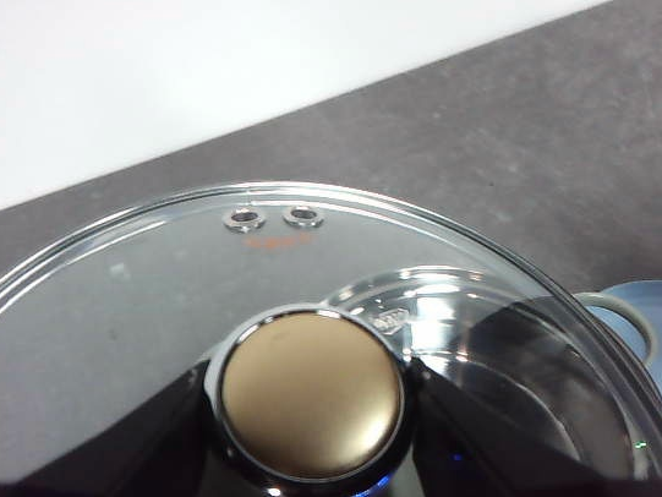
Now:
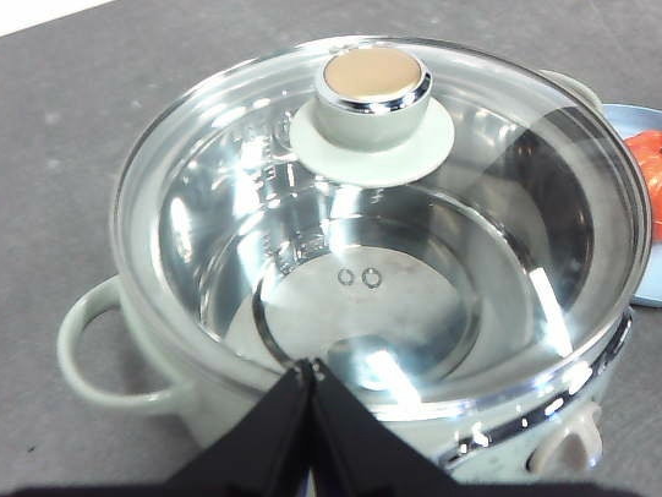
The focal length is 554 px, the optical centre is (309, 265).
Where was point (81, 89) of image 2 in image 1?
hidden
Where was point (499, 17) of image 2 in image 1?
[574, 168]
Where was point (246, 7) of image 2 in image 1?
[343, 147]
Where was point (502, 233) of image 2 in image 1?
[565, 429]
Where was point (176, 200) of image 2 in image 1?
hidden
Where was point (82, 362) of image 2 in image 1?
hidden
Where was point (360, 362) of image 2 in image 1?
out of view
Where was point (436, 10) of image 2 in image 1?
[514, 157]
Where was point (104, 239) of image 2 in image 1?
hidden
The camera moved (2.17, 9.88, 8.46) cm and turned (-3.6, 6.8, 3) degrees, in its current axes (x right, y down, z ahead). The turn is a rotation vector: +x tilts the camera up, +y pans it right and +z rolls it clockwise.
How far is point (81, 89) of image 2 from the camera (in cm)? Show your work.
In image 1: hidden, so can't triangulate
Depth by eye ≈ 58.2 cm
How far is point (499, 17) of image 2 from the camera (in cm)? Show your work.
In image 1: (574, 168)
Lens distortion: small
Corrected for the turn = (574, 168) rotated by (3.6, -6.8, -3) degrees = (494, 125)
Parallax in y = 125 - 17 = 108 px
Pixels from centre = 125 - 265 = -140 px
Depth = (focal length × move down - pixels from centre × move ahead) / parallax = (554 × 9.88 - (-140) × 8.46) / 108 = (5473.52 - (-1184.4)) / 108 = 6657.92 / 108 = 61.6 cm
